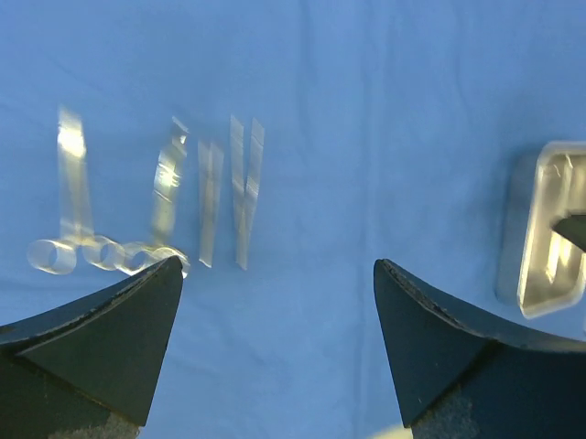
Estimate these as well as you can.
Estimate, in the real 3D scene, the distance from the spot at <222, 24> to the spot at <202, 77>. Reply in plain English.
Roughly 4.8 centimeters.

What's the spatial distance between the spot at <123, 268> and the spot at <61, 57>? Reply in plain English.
Looks like 16.6 centimeters.

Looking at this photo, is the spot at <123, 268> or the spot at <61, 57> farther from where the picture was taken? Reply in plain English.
Probably the spot at <123, 268>.

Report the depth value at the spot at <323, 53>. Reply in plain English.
The depth is 34.4 centimeters.

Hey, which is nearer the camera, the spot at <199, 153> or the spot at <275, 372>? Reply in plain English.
Pretty sure it's the spot at <199, 153>.

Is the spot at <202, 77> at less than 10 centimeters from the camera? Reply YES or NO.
NO.

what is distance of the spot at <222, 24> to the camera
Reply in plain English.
Its depth is about 30.0 centimeters.

